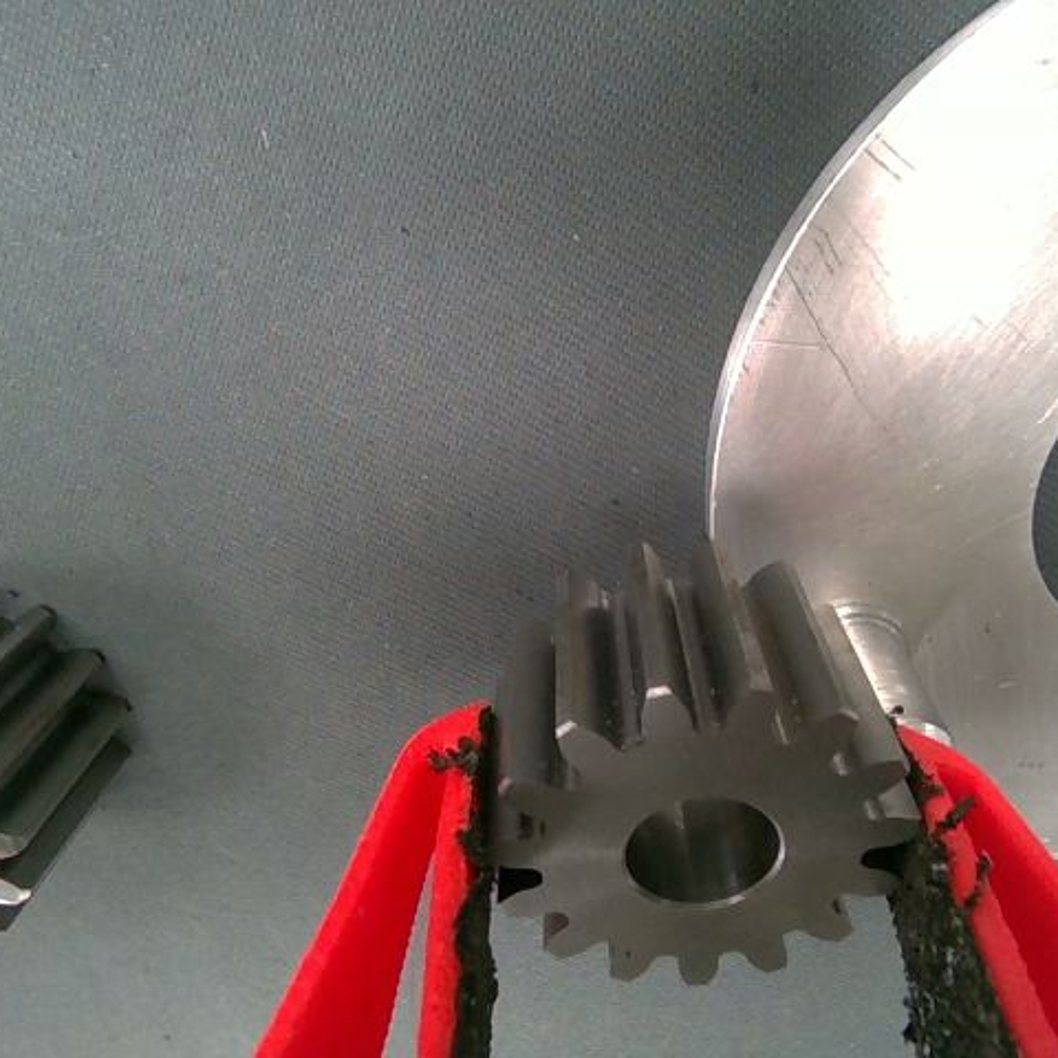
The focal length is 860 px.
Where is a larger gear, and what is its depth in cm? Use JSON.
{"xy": [702, 759], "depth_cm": 7.7}
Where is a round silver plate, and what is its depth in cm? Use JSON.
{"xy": [1030, 214], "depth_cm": 10.1}
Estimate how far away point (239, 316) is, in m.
0.11
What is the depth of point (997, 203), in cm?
10.0
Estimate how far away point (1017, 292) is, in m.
0.10
